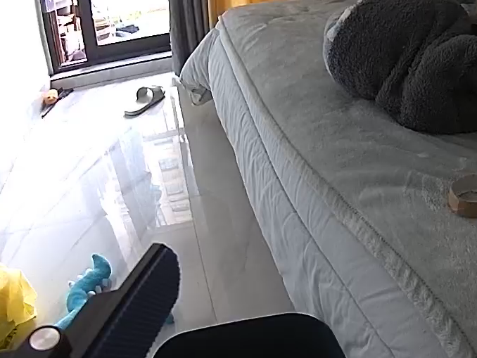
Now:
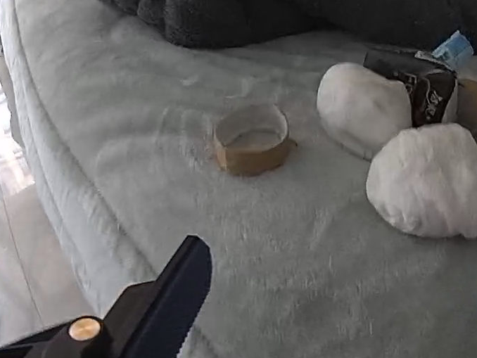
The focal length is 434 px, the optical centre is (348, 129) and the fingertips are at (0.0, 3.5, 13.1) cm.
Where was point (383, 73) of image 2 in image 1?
out of view
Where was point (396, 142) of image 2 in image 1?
out of view
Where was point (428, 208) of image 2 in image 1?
out of view
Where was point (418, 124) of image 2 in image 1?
out of view
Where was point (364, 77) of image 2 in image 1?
out of view
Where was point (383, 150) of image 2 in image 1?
out of view
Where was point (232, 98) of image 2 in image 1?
[455, 170]
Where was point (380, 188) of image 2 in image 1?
out of view
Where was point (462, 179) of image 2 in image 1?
out of view
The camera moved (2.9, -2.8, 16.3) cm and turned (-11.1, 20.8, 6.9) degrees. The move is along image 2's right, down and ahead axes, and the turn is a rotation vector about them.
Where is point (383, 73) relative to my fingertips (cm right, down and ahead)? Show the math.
In image 1: out of view, so can't triangulate
Depth ≈ 30.5 cm
Right of the camera = (x − centre x) × depth ÷ focal length = (383 − 348) × 30.5 ÷ 434 = 2.5 cm
Down from the camera = (y − centre y) × depth ÷ focal length = (73 − 129) × 30.5 ÷ 434 = -3.9 cm
Offset = (right, down, depth) − fingertips = (2.5, -3.9, 30.5) − (0.0, 3.5, 13.1) = (2.5, -7.4, 17.4) cm
Between the fingers? no
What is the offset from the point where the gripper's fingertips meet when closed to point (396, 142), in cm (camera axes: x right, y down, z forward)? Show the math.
In image 1: out of view, so can't triangulate
Depth ≈ 23.3 cm
Right of the camera = (x − centre x) × depth ÷ focal length = (396 − 348) × 23.3 ÷ 434 = 2.6 cm
Down from the camera = (y − centre y) × depth ÷ focal length = (142 − 129) × 23.3 ÷ 434 = 0.7 cm
Offset = (right, down, depth) − fingertips = (2.6, 0.7, 23.3) − (0.0, 3.5, 13.1) = (2.6, -2.8, 10.2) cm
Between the fingers? no
